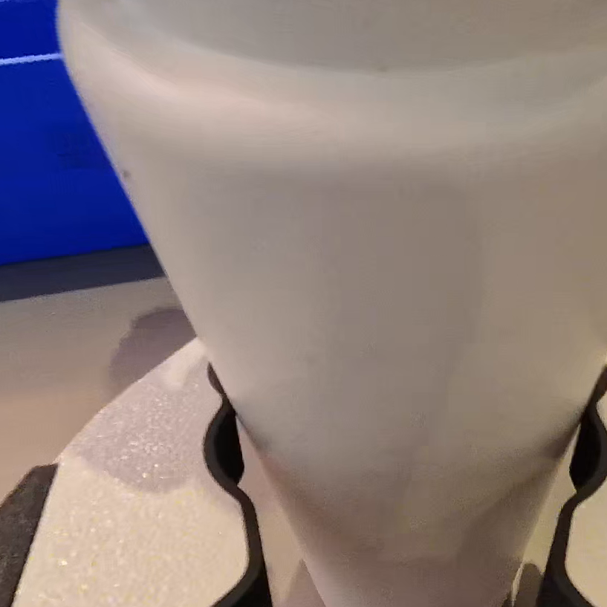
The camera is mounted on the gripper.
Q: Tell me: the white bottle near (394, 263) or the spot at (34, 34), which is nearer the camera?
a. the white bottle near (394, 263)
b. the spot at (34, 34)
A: a. the white bottle near (394, 263)
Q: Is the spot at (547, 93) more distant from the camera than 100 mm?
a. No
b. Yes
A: a. No
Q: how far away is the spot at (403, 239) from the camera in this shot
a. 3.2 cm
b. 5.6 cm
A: b. 5.6 cm
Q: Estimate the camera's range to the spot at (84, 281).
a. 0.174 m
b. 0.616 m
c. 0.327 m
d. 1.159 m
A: c. 0.327 m
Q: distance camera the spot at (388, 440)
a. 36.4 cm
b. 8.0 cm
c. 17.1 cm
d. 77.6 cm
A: b. 8.0 cm
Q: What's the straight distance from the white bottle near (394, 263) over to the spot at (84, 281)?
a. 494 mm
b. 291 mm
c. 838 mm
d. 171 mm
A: b. 291 mm
